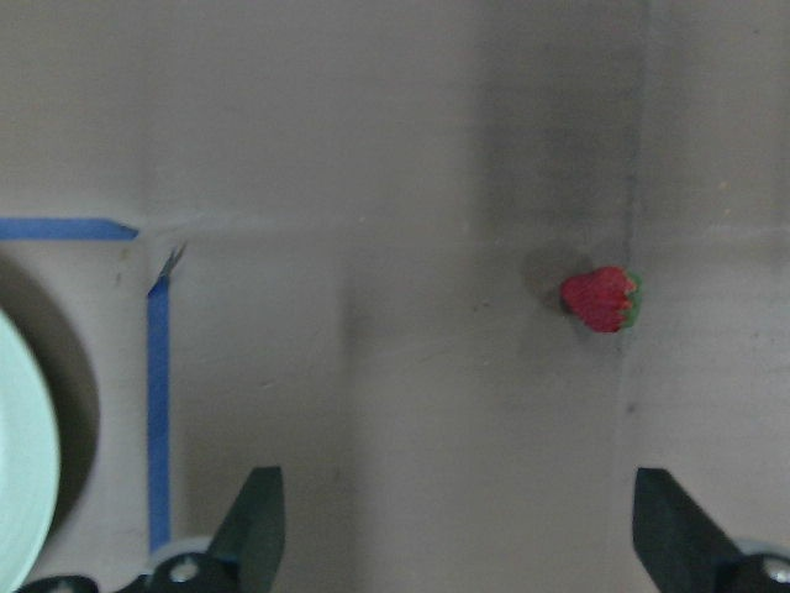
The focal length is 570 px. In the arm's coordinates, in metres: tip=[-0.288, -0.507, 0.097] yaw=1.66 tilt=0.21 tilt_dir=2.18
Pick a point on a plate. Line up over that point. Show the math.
Plate: pixel (29, 429)
Going straight down, the gripper lands at: (379, 412)
Gap right in the image ~ -0.161 m
Gap up in the image ~ 0.000 m
Image right, in the arm's axes = (cos(yaw), sin(yaw)) = (cos(1.66), sin(1.66)) = (-0.089, 0.996)
Image up, in the arm's axes = (-sin(yaw), cos(yaw)) = (-0.996, -0.089)
Move = gap right * image right + gap up * image up = -0.161 * (-0.089, 0.996) + 0.000 * (-0.996, -0.089) = (0.014, -0.160) m
Target = tip + move = (-0.288, -0.507) + (0.014, -0.160) = (-0.274, -0.667) m
Length of the move = sqrt(0.014**2 + (-0.160)**2) = 0.161 m
Lined up already (within 0.02 m)? 0.161 >= 0.02, so no
